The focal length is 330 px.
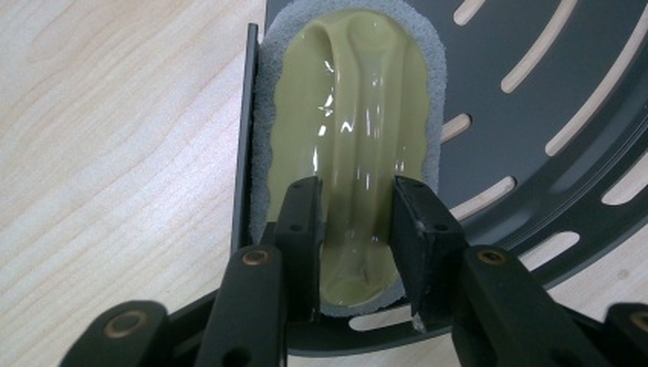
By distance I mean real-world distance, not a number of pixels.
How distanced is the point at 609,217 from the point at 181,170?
7.76 inches

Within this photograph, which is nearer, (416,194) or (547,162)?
(416,194)

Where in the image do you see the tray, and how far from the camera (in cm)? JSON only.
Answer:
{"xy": [537, 115], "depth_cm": 16.6}

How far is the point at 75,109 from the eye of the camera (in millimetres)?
151

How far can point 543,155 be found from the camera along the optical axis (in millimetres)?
169

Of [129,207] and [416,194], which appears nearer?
[416,194]

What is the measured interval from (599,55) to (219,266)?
21.8 cm

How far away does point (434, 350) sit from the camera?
17.8 cm

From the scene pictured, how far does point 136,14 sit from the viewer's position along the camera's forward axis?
0.485 ft

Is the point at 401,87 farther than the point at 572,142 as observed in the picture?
No

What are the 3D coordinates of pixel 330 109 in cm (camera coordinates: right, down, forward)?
(0.2, -2.2, 9.9)

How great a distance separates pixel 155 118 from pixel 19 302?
0.365ft

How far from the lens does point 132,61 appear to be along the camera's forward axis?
15.0cm

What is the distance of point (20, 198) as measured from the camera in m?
0.154

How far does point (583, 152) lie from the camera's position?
16.9cm

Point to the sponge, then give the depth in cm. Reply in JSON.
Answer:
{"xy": [347, 115], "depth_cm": 9.6}

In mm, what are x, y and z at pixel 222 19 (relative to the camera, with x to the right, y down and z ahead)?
(-47, -75, 151)

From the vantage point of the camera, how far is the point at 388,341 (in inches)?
5.05

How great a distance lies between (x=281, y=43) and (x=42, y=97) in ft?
0.373
